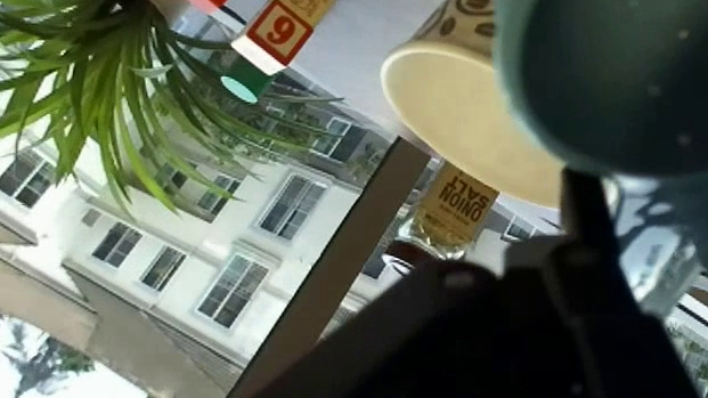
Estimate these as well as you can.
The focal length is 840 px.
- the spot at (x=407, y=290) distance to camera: 11.9 cm
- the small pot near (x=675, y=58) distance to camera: 12.3 cm
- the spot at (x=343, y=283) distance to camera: 100.0 cm
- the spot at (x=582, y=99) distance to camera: 12.5 cm
